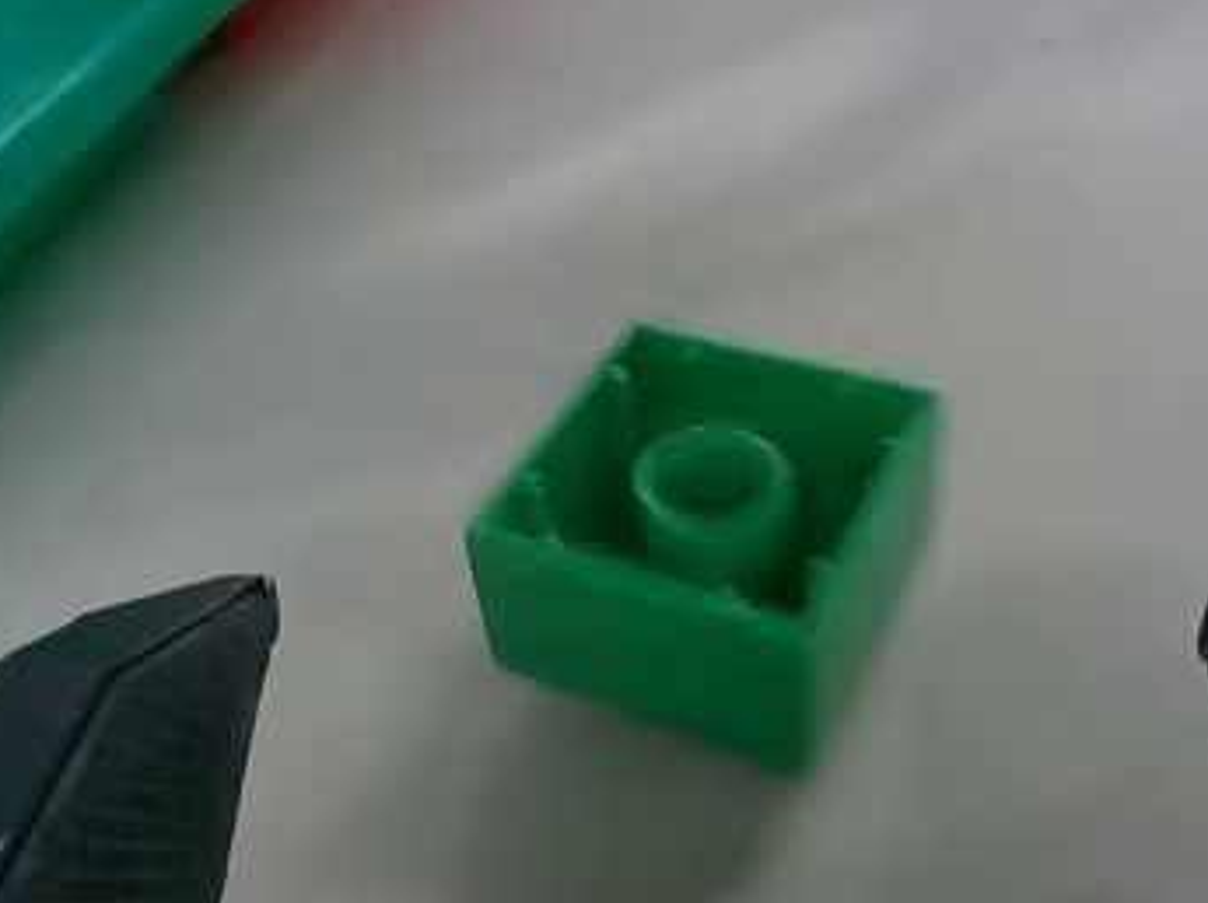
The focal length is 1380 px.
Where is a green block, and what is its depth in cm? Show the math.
Pixel: (698, 551)
Endpoints: (528, 460), (899, 597)
Size in the image = √((899 − 528)² + (597 − 460)²) = 395 px
Actual size ≈ 3.7 cm
Depth = focal length × actual size ÷ size in the image = 1380 × 3.7 ÷ 395 = 12.9 cm
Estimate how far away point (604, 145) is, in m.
0.209
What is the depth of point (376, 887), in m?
0.122
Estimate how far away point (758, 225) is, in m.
0.188
